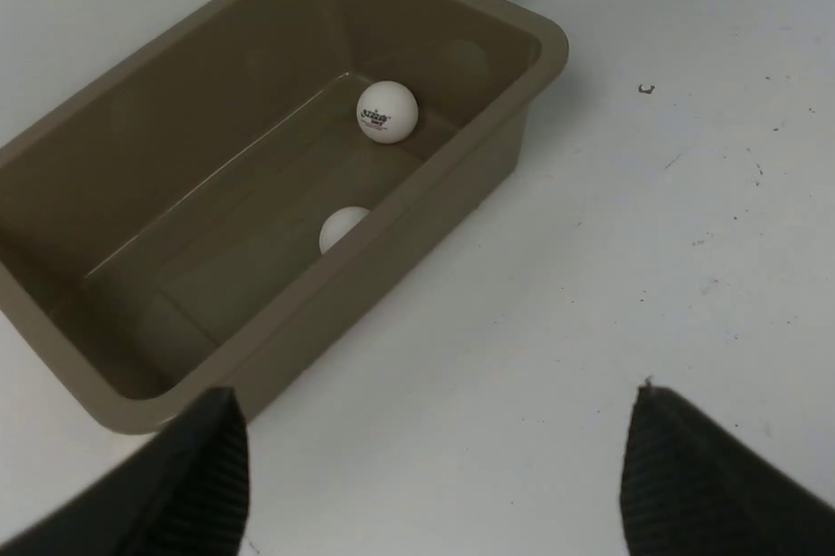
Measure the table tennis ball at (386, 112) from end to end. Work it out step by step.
True size ≈ 3.9 cm
Edge pixels: (373, 139), (401, 84)
Size in pixels = √((401 - 373)² + (139 - 84)²) = 62 px
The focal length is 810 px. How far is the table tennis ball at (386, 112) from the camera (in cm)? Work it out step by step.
Distance from the camera = focal length × true size / size in pixels = 810 × 3.9 / 62 = 51.0 cm
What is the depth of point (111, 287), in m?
0.499
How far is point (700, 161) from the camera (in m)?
0.501
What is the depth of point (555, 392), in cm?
41.5
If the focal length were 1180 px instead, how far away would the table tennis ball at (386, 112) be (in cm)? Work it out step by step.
Distance from the camera = focal length × true size / size in pixels = 1180 × 3.9 / 62 = 74.2 cm
